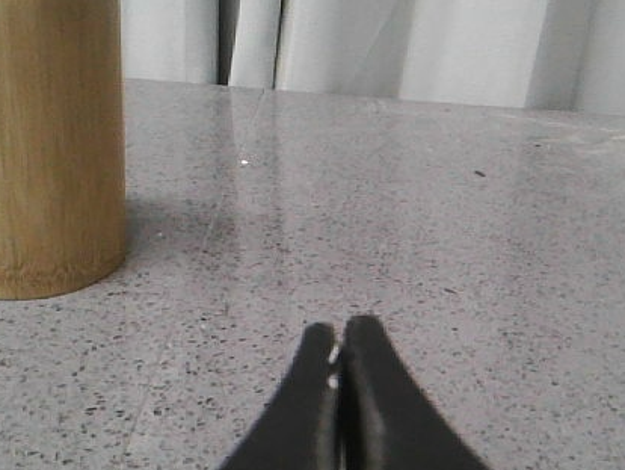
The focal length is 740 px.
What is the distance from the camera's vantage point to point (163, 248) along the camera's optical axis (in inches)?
14.77

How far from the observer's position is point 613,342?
1.063 feet

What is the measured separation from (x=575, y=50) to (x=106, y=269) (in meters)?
0.523

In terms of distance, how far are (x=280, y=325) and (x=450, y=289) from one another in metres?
0.089

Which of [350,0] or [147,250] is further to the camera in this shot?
[350,0]

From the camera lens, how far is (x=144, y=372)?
284 millimetres

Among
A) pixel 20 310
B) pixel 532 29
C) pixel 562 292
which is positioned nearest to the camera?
pixel 20 310

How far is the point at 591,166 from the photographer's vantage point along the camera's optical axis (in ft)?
1.763

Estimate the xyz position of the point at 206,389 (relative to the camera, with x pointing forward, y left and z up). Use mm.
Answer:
(278, 38, -55)

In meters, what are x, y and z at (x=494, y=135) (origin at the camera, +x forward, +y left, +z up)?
(0.591, -0.147, 0.080)

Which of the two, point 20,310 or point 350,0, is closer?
point 20,310

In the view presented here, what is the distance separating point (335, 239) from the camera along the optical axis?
399 mm

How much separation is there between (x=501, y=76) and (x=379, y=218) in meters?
0.315

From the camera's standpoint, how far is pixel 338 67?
2.221 feet

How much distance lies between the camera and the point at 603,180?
1.679ft

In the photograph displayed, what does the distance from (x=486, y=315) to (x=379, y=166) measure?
0.192m

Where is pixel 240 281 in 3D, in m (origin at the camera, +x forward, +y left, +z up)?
(0.349, 0.033, -0.021)

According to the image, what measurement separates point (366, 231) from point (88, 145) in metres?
0.162

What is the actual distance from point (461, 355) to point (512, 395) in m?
0.029

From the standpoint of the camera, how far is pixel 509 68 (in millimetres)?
669

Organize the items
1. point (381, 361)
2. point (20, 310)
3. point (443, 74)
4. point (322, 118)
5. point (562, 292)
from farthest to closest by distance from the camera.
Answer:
1. point (443, 74)
2. point (322, 118)
3. point (562, 292)
4. point (20, 310)
5. point (381, 361)

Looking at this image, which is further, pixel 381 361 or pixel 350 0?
pixel 350 0

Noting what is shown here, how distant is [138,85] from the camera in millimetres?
654
